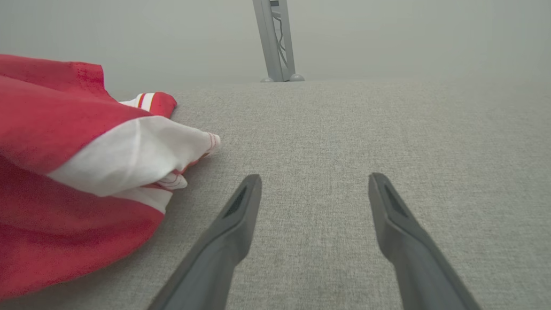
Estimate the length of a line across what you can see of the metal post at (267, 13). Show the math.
True size ≈ 7.1 cm
Edge pixels: (255, 15), (288, 10)
Apparent size = √((288 − 255)² + (15 − 10)²) = 33 px
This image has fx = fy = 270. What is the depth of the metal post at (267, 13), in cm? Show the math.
Distance = focal length × true size / apparent size = 270 × 7.1 / 33 = 58.1 cm
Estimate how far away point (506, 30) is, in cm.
57.0
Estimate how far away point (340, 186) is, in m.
0.195
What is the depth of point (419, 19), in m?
0.566
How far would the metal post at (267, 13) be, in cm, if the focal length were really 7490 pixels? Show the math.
Distance = focal length × true size / apparent size = 7490 × 7.1 / 33 = 1611.5 cm
